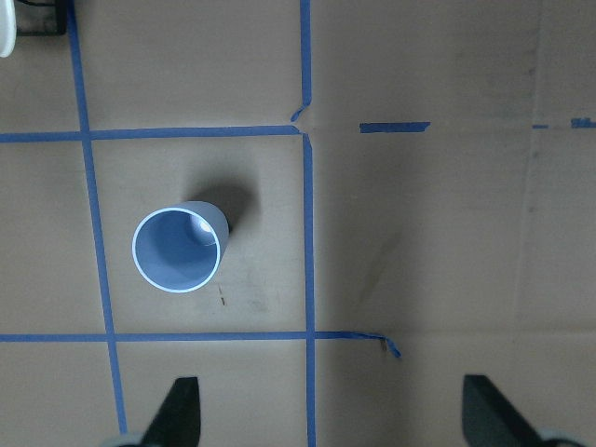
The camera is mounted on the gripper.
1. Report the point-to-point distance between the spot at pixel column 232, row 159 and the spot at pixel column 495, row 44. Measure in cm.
29.8
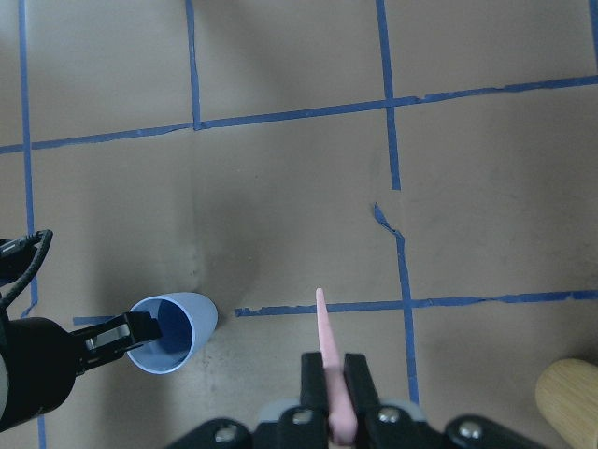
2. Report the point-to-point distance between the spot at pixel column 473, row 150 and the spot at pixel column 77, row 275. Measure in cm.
52.3
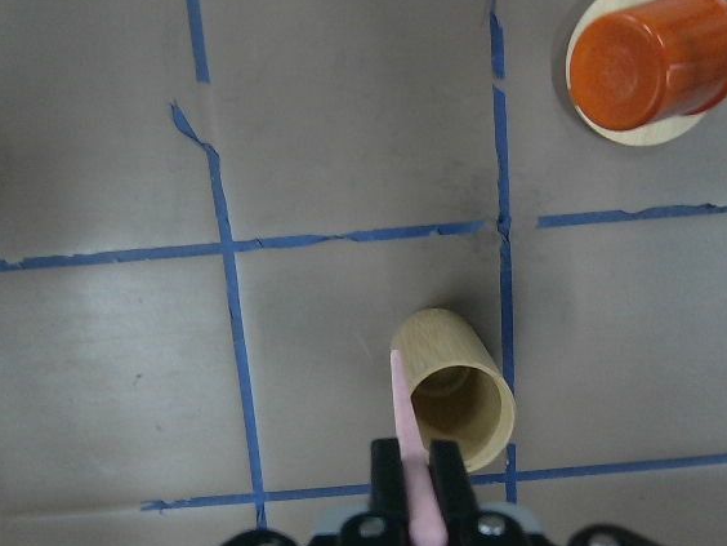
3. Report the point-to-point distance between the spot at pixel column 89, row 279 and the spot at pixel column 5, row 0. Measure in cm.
22.9
